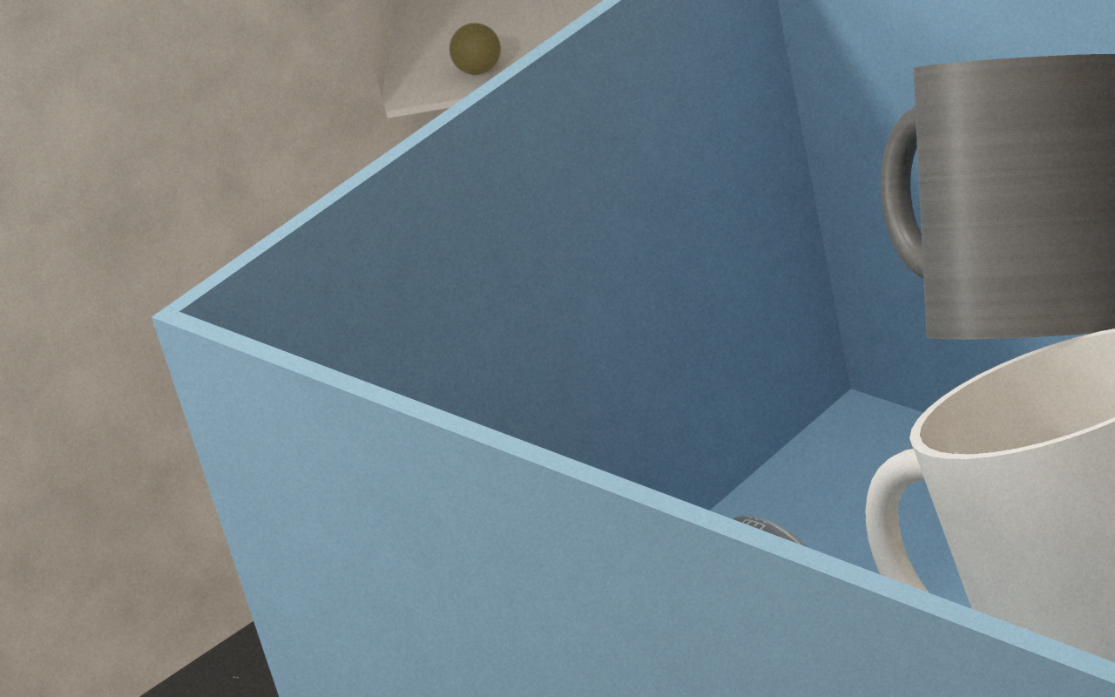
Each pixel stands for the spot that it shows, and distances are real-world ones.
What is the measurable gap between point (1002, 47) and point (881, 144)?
0.084 m

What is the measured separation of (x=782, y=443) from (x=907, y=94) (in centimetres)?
16.3

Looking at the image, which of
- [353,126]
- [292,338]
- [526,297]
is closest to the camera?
[292,338]

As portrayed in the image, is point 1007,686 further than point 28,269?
No

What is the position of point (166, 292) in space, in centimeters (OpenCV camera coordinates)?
(-19.6, -2.8, 152.9)

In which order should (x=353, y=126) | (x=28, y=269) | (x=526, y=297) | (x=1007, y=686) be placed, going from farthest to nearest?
1. (x=353, y=126)
2. (x=28, y=269)
3. (x=526, y=297)
4. (x=1007, y=686)

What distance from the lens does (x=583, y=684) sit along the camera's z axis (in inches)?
34.93

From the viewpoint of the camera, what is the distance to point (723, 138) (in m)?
1.121

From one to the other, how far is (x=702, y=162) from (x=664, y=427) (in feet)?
0.331

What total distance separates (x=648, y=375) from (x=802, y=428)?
4.06 inches

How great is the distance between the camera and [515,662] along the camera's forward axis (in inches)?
35.74

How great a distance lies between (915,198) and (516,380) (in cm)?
17.2

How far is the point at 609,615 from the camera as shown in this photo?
85.6 centimetres

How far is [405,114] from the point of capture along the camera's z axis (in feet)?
8.249

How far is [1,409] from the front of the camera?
4.879 feet

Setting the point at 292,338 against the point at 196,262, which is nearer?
the point at 292,338

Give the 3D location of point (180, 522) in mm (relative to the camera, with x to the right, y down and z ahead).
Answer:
(-196, 90, 1581)

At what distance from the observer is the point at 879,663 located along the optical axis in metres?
0.778

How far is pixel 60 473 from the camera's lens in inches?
59.93

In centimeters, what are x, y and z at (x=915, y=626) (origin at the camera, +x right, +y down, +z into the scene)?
(8.9, 6.9, 75.9)

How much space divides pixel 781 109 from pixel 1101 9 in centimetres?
16.1

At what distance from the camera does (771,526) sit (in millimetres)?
1067
